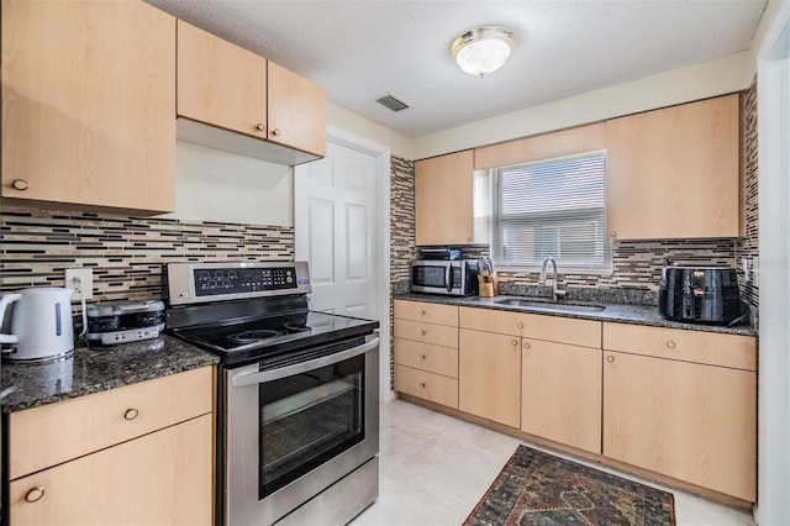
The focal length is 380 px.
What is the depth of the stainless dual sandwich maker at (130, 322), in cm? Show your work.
Endpoints: (86, 325), (165, 319)
Real size ≈ 30.1 cm
Size in pixels = √((165 - 86)² + (325 - 319)²) = 79 px
Distance from the camera = focal length · real size / size in pixels = 380 · 30.1 / 79 = 144.8 cm
